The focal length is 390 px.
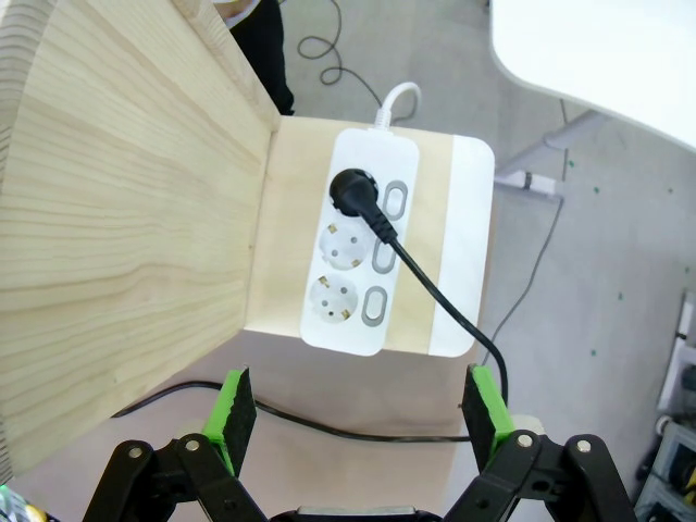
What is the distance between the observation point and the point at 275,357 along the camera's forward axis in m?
0.399

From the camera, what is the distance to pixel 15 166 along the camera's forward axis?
3.11 inches

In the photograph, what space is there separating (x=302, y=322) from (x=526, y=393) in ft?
4.071

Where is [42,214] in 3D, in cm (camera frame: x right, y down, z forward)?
(-9.4, -1.7, 9.5)

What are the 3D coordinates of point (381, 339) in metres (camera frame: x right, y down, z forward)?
(0.025, 0.055, 0.305)

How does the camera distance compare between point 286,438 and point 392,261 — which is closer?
point 392,261

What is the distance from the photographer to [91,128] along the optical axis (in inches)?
4.36

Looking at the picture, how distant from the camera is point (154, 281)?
179mm

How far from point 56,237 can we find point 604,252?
1.539 m

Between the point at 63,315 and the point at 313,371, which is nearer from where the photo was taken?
the point at 63,315

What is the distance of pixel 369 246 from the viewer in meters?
0.304

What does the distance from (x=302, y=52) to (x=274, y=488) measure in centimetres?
132.5

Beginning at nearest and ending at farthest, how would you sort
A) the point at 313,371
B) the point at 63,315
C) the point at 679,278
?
the point at 63,315
the point at 313,371
the point at 679,278

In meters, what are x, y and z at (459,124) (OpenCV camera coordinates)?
(0.374, -0.488, 1.237)

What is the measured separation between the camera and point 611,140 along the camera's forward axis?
1226mm

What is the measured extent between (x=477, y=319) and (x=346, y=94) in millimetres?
1112

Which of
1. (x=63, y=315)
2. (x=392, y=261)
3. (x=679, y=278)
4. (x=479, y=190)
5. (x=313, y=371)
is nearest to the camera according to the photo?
(x=63, y=315)

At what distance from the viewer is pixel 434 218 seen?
1.119 ft

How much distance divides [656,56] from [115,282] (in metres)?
0.671

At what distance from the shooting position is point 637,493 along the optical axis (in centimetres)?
123.2

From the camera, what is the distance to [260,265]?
350 mm

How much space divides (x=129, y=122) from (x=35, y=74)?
57mm

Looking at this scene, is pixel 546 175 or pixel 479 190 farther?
pixel 546 175
